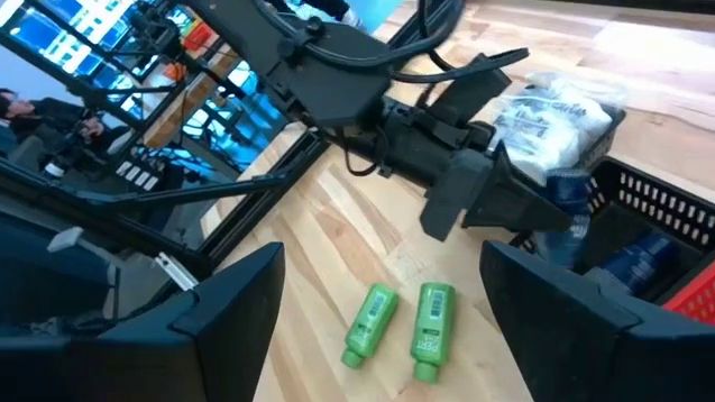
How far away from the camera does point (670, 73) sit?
0.385m

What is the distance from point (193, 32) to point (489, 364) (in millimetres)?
1652

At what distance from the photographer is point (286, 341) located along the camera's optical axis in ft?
1.679

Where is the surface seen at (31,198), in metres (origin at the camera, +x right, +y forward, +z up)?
(-0.456, 0.505, 0.004)

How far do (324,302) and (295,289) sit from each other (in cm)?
6.8

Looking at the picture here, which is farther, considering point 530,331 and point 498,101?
point 498,101

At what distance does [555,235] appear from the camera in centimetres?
29.6

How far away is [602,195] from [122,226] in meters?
0.661

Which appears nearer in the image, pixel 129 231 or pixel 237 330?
pixel 237 330

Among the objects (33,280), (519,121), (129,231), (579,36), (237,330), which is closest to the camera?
(237,330)

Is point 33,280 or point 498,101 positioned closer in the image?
point 498,101

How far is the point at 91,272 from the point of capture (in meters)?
2.718

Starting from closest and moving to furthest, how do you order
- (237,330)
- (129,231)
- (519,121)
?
(237,330)
(519,121)
(129,231)

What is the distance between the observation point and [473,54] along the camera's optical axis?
584mm

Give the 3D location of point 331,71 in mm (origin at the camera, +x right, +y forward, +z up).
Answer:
(-16, 230, 81)

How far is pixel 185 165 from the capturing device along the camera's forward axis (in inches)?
70.51

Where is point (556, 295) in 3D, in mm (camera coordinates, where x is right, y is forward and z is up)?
(41, 76, -20)

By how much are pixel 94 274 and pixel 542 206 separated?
3.301m

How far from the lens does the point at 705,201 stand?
27.0 cm

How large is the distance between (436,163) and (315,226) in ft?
1.167

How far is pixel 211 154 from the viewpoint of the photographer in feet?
5.212

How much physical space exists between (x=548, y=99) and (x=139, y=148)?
1.692 metres

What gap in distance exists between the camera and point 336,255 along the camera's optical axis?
21.29 inches
